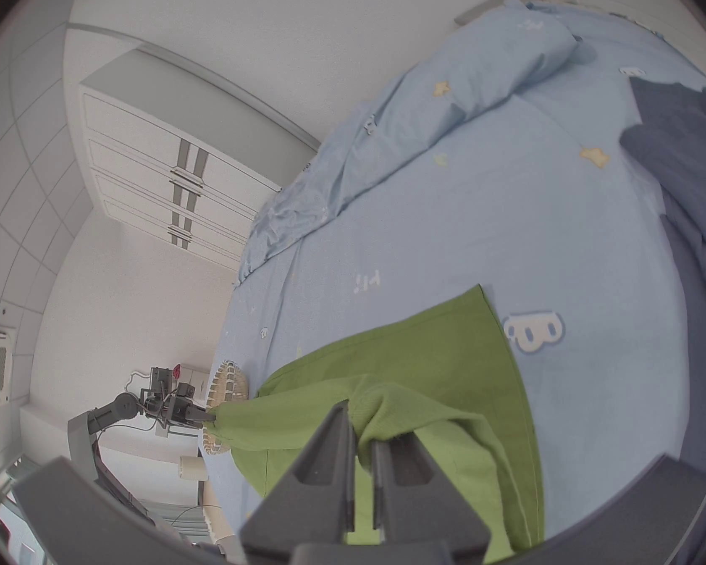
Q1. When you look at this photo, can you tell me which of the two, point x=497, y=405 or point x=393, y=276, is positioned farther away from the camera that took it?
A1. Point x=393, y=276

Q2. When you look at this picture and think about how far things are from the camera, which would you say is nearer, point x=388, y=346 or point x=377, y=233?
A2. Point x=388, y=346

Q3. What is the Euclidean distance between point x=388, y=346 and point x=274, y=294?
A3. 18.8 in

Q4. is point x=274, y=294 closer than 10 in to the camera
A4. No

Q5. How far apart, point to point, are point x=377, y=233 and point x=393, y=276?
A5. 4.0 in

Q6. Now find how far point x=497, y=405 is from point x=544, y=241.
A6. 6.0 in

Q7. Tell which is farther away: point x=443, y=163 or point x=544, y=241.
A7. Point x=443, y=163

